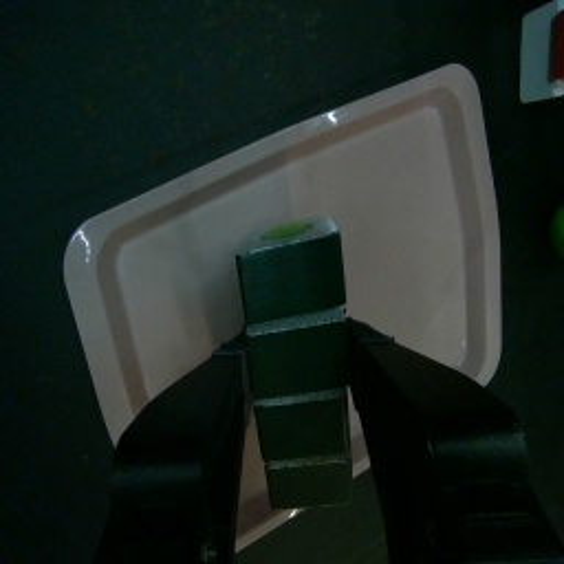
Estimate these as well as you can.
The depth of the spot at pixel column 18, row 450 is 156 millimetres.
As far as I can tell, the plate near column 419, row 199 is 191 millimetres from the camera.
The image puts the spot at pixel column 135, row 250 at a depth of 154 millimetres.
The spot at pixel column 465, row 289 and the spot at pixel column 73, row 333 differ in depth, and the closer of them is the spot at pixel column 73, row 333.
